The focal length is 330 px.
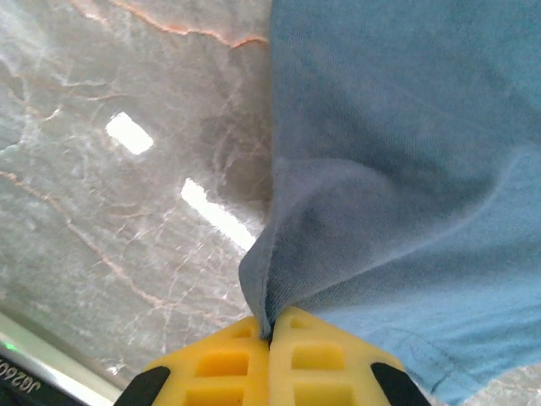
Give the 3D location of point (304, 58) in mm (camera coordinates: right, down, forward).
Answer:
(12, -47, 107)

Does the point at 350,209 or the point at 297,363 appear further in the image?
the point at 350,209

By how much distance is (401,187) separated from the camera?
122 millimetres

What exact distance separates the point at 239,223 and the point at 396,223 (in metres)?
0.058

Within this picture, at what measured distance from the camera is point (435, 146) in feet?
0.379

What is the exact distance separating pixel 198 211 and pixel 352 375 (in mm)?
85

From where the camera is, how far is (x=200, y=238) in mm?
134

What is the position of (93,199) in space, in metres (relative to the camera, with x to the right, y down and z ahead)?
(-0.067, -0.002, 0.127)

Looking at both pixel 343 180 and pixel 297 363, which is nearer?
pixel 297 363

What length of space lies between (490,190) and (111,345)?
0.572 feet

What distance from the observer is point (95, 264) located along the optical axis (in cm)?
13.9

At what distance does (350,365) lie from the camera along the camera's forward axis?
0.064 m

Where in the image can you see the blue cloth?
(278,279)

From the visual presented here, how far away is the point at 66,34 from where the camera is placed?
4.13 inches

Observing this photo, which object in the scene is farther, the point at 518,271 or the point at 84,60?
the point at 518,271

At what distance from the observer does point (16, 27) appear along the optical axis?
4.10 inches

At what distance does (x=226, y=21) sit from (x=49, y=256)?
116 millimetres

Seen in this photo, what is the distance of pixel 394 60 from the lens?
4.28 inches
